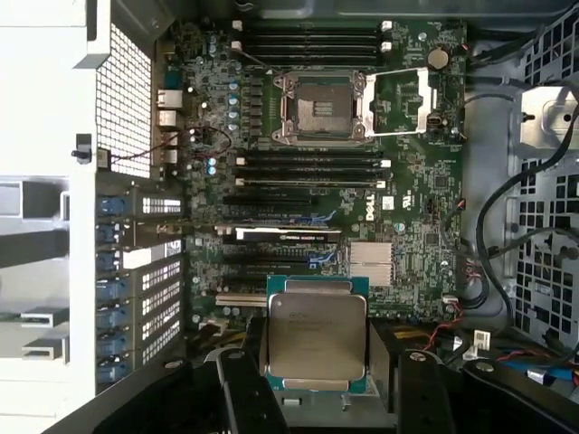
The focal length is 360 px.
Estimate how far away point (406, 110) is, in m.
0.364
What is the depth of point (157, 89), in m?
0.341
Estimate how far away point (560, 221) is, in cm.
30.8
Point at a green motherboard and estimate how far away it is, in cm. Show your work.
Location: (320, 167)
Edge pixels: (178, 175), (460, 172)
Apparent size = √((460 − 178)² + (175 − 172)²) = 282 px
Actual size ≈ 29.1 cm
Depth = focal length × actual size ÷ apparent size = 360 × 29.1 ÷ 282 = 37.1 cm
